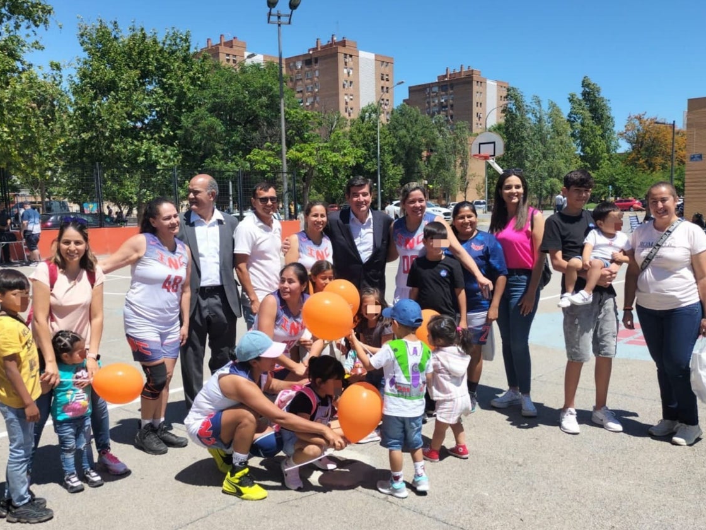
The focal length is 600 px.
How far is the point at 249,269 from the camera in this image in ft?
15.8

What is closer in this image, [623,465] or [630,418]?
[623,465]

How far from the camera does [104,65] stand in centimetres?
3139

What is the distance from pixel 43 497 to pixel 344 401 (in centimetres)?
193

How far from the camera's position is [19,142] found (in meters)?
18.3

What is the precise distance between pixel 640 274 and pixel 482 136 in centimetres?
1492

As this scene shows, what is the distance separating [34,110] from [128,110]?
11.1m

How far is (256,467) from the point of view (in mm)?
4130

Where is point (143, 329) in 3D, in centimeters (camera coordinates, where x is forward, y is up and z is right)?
(416, -45, -147)

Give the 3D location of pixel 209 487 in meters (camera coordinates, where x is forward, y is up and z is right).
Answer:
(3.79, -1.42, -0.91)

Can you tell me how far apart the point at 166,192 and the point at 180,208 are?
796 millimetres

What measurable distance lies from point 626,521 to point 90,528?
9.69 ft

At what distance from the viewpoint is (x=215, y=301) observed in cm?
469

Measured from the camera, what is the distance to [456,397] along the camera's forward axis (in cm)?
390

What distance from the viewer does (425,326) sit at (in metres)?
4.16

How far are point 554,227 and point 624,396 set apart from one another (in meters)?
1.91

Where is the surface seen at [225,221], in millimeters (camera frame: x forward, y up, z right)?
(4841, 352, -1035)

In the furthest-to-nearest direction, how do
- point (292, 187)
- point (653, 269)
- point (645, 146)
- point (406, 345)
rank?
point (645, 146)
point (292, 187)
point (653, 269)
point (406, 345)

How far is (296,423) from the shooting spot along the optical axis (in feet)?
11.8

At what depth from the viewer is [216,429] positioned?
3.67 metres

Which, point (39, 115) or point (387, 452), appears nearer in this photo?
point (387, 452)

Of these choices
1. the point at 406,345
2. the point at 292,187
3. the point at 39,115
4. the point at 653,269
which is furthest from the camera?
the point at 292,187

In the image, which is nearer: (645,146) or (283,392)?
(283,392)
